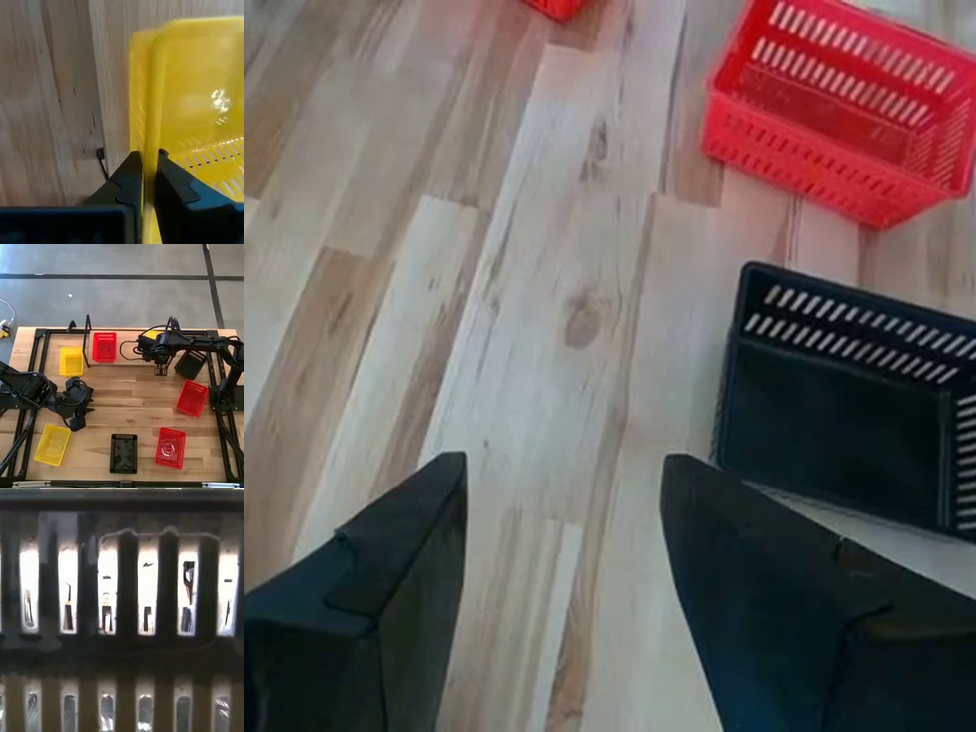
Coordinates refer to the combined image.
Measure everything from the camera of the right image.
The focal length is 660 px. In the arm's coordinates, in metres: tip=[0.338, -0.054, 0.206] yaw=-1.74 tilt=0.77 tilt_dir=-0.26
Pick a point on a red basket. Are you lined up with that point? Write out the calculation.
Red basket: at (855, 102)
Spot straight below the gripper: (502, 601)
Error right in the image ~ 0.235 m
Error up in the image ~ 0.319 m
Image right, in the arm's axes = (cos(yaw), sin(yaw)) = (cos(-1.74), sin(-1.74)) = (-0.168, -0.986)
Image up, in the arm's axes = (-sin(yaw), cos(yaw)) = (0.986, -0.168)
Move = error right * image right + error up * image up = 0.235 * (-0.168, -0.986) + 0.319 * (0.986, -0.168) = (0.275, -0.285) m
Target = tip + move = (0.338, -0.054) + (0.275, -0.285) = (0.613, -0.339) m
Length of the move = sqrt(0.275**2 + (-0.285)**2) = 0.396 m
Lined up (within 0.02 m)? 0.396 >= 0.02, so no
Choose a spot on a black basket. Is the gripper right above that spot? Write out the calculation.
Black basket: at (880, 415)
Spot straight below the gripper: (502, 601)
Error right in the image ~ 0.209 m
Error up in the image ~ 0.099 m
Image right, in the arm's axes = (cos(yaw), sin(yaw)) = (cos(-1.74), sin(-1.74)) = (-0.168, -0.986)
Image up, in the arm's axes = (-sin(yaw), cos(yaw)) = (0.986, -0.168)
Move = error right * image right + error up * image up = 0.209 * (-0.168, -0.986) + 0.099 * (0.986, -0.168) = (0.063, -0.223) m
Target = tip + move = (0.338, -0.054) + (0.063, -0.223) = (0.401, -0.277) m
Length of the move = sqrt(0.063**2 + (-0.223)**2) = 0.232 m
Lined up (within 0.02 m)? 0.232 >= 0.02, so no
